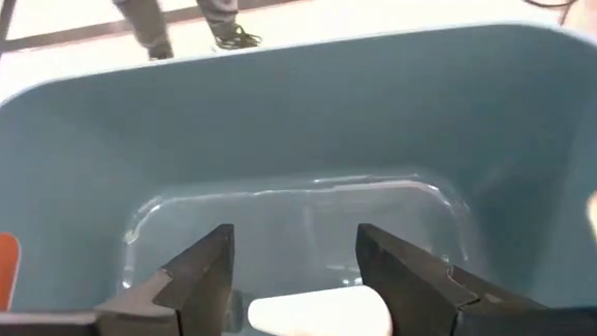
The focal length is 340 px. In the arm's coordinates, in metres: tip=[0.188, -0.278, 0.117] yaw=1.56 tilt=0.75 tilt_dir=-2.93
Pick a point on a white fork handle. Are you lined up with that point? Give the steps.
White fork handle: pixel (320, 319)
Going straight down, the gripper lands at: (324, 277)
Error right in the picture ≈ 0.005 m
Error up in the picture ≈ -0.024 m
Picture right, in the arm's axes = (cos(yaw), sin(yaw)) = (cos(1.56), sin(1.56)) = (0.011, 1.000)
Picture up, in the arm's axes = (-sin(yaw), cos(yaw)) = (-1.000, 0.011)
Move = error right × picture right + error up × picture up = 0.005 × (0.011, 1.000) + (-0.024) × (-1.000, 0.011) = (0.024, 0.005) m
Goal = tip + move = (0.188, -0.278) + (0.024, 0.005) = (0.212, -0.273) m
Length of the move = √(0.024² + 0.005²) = 0.025 m
Lined up (within 0.02 m)? 0.025 ≥ 0.02, so no
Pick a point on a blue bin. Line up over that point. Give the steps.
Blue bin: pixel (284, 135)
Going straight down, the gripper lands at: (324, 277)
Error right in the picture ≈ -0.015 m
Error up in the picture ≈ 0.072 m
Picture right, in the arm's axes = (cos(yaw), sin(yaw)) = (cos(1.56), sin(1.56)) = (0.011, 1.000)
Picture up, in the arm's axes = (-sin(yaw), cos(yaw)) = (-1.000, 0.011)
Move = error right × picture right + error up × picture up = -0.015 × (0.011, 1.000) + 0.072 × (-1.000, 0.011) = (-0.072, -0.014) m
Goal = tip + move = (0.188, -0.278) + (-0.072, -0.014) = (0.116, -0.292) m
Length of the move = √((-0.072)² + (-0.014)²) = 0.073 m
Already lined up (within 0.02 m)? 0.073 ≥ 0.02, so no
